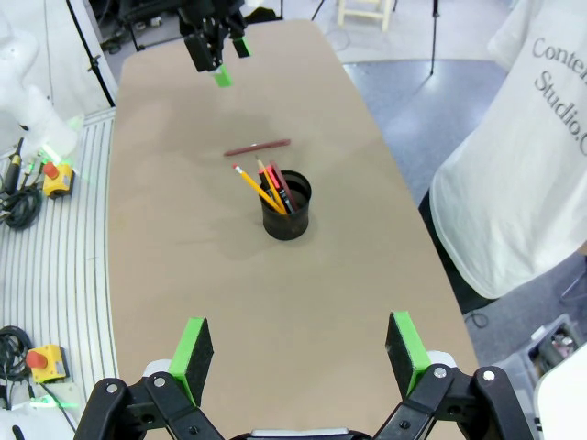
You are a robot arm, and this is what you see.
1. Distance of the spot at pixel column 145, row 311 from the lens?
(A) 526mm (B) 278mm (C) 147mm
A
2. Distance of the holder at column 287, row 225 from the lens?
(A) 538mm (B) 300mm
A
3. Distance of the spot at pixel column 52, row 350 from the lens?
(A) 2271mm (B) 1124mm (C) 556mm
C
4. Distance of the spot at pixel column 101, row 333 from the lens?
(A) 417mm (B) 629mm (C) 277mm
B
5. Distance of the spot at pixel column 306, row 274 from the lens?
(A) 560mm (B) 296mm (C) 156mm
A
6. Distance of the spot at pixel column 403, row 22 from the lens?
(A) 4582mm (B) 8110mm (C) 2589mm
C
